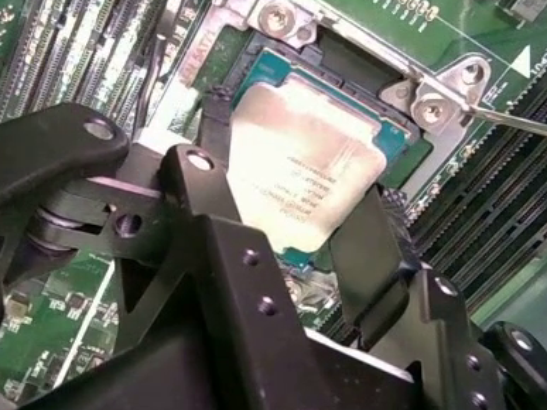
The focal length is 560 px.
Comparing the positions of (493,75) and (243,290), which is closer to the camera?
(243,290)

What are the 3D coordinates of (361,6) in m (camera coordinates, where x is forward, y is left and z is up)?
(0.137, -0.021, 0.048)

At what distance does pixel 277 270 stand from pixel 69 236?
41mm

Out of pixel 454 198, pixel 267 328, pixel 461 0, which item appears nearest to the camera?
pixel 267 328

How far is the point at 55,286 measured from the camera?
18.2cm

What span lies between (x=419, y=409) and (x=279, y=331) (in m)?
0.029

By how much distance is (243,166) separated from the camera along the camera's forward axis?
0.146 metres

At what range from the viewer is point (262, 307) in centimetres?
7.7

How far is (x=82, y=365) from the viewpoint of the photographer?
20.1 cm

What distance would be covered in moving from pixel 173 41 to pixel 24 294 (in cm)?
10.2

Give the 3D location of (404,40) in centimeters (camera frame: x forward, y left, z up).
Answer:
(14.1, -3.3, 4.1)

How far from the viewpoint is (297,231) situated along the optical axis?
157mm

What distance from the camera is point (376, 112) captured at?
14.6 cm

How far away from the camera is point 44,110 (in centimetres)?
9.9

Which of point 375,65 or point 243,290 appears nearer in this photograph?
point 243,290

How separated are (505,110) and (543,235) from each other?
4.4 cm

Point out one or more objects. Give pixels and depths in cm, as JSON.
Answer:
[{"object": "cpu", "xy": [306, 170], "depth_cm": 14.7}]

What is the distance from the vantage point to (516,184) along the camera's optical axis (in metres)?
0.161
